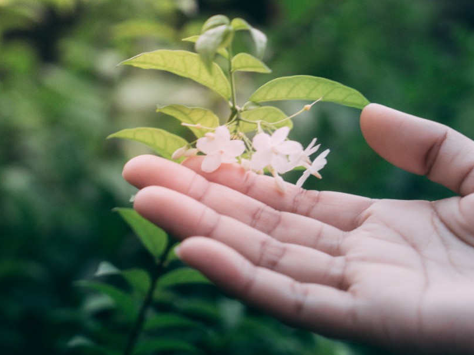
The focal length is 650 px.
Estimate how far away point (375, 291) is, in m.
0.18
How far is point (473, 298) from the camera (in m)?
0.18
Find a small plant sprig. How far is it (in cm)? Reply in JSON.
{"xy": [245, 119], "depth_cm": 20.0}
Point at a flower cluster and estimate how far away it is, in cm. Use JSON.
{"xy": [257, 153], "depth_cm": 19.9}
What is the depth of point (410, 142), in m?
0.22
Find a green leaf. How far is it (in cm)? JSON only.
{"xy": [310, 92], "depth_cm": 19.4}
